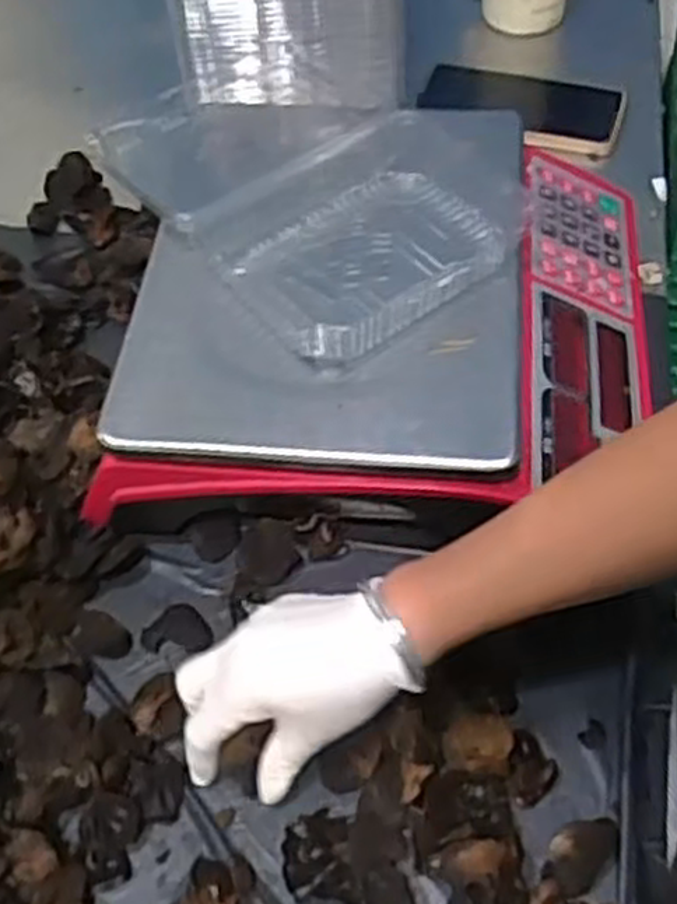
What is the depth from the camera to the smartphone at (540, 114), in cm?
84.6
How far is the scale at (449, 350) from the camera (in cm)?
63.6
